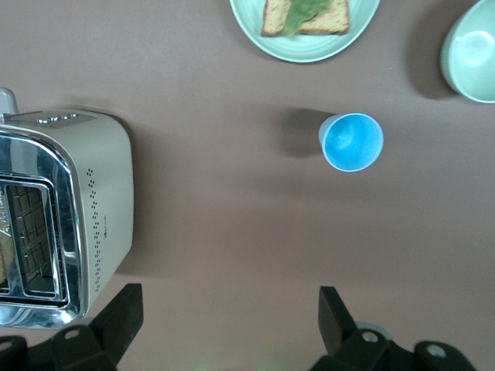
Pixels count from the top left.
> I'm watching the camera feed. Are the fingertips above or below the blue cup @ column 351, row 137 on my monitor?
Below.
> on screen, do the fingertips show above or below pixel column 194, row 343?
Above.
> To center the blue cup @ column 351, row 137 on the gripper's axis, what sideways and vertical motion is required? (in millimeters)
167 mm right, then 116 mm up.
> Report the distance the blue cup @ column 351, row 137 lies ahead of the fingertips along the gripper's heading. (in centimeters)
Approximately 31.1 cm.
